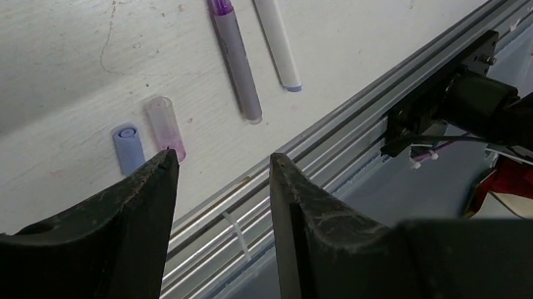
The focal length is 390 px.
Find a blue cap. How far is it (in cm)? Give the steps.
Position in the image: (127, 140)
Edge pixels: (117, 153), (142, 146)
Size in pixels = √((142 − 117)² + (153 − 146)²) = 26 px
Real size ≈ 1.3 cm
Distance = focal length × real size ÷ size in pixels = 390 × 1.3 ÷ 26 = 19.5 cm
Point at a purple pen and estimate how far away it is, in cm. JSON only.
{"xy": [229, 32], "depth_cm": 20.1}
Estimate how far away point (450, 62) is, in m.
0.423
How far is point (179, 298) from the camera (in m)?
0.306
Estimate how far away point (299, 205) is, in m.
0.091
